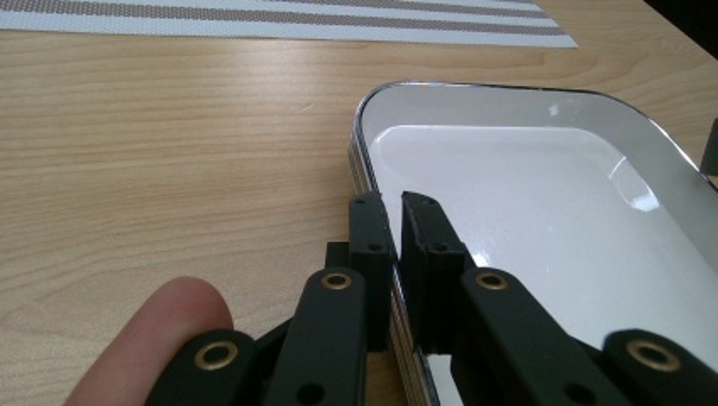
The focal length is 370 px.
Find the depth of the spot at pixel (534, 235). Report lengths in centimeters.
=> 15.3 cm
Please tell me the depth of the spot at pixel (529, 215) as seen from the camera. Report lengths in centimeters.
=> 16.1 cm
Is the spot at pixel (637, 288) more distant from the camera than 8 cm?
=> yes
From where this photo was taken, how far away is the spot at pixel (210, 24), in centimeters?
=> 19.2 cm
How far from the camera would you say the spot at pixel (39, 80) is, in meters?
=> 0.148 m
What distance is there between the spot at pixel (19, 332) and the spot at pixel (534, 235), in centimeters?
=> 17.5 cm
